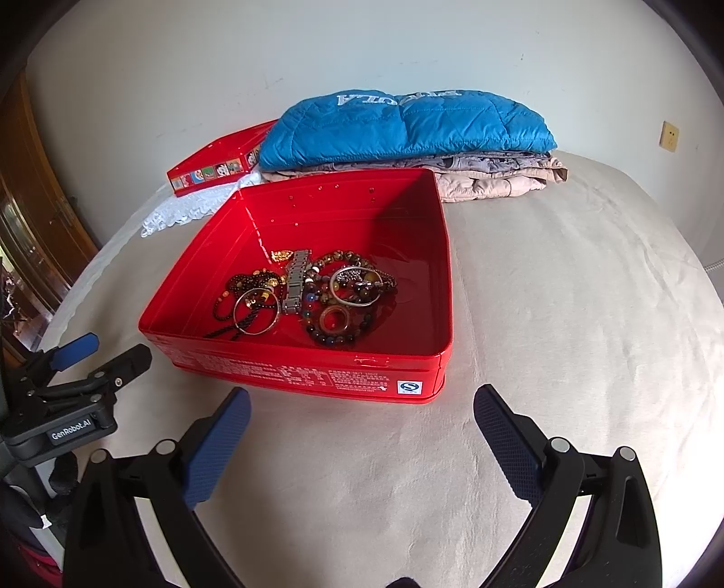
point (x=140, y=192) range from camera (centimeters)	77.3
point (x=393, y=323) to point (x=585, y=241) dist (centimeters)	28.1
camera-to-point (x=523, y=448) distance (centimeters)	6.5
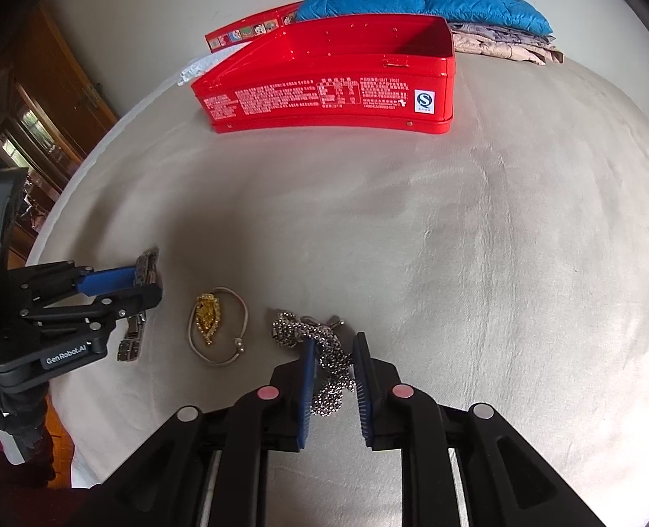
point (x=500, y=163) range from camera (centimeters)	15.6
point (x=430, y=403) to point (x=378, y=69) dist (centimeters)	20.0
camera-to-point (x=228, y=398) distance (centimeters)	12.2
